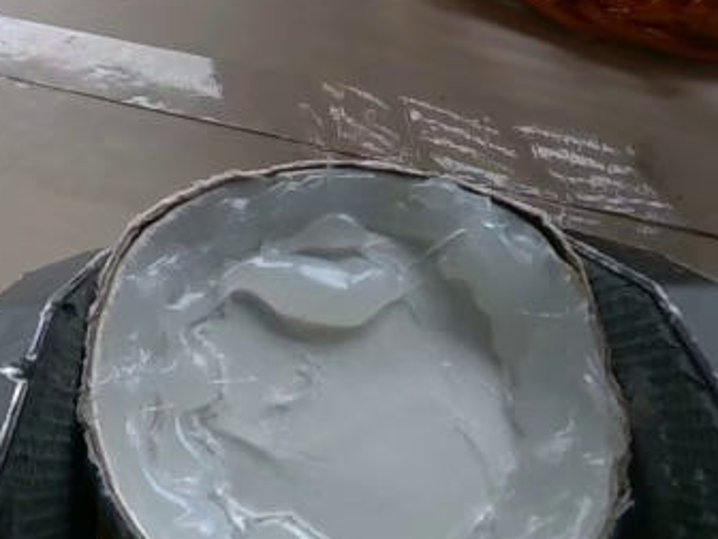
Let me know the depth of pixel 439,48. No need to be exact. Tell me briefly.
Close to 0.22 m.
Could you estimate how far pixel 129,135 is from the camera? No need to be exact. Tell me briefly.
Somewhere near 0.19 m.
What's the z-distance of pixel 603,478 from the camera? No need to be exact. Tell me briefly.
The depth is 0.08 m.
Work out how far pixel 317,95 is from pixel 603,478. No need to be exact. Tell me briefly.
Approximately 0.14 m.
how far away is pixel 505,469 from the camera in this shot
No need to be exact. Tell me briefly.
The depth is 0.08 m.
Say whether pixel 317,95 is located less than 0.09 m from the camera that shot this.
No
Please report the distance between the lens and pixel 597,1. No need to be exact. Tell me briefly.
Around 0.22 m.
